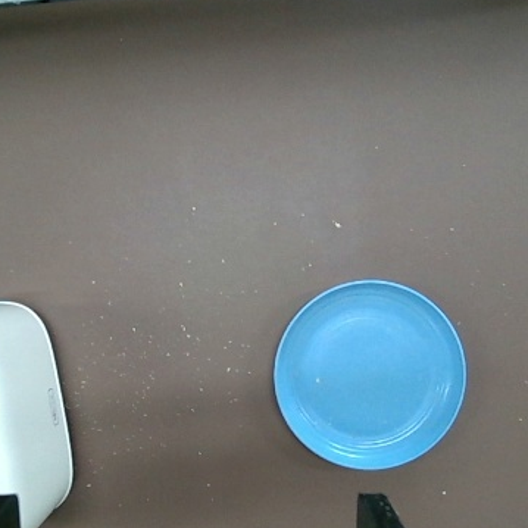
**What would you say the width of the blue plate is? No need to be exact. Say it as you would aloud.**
Twenty centimetres.

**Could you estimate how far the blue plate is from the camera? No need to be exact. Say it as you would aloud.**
Sixty centimetres.

